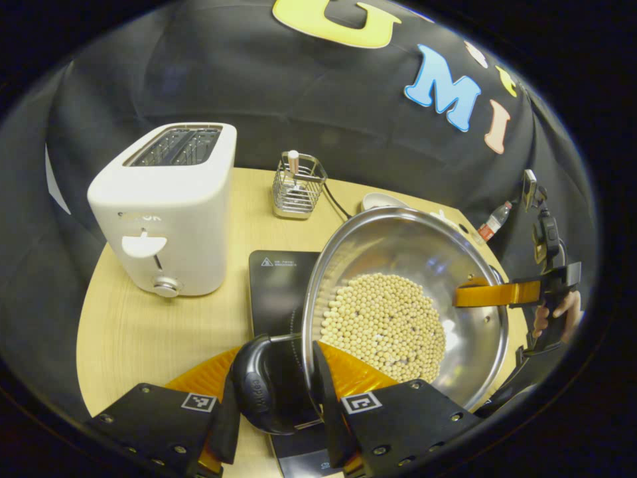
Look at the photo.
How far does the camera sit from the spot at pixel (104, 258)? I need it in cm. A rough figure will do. 20cm.
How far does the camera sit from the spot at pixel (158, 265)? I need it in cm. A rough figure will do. 16cm.
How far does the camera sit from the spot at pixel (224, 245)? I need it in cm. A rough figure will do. 21cm.
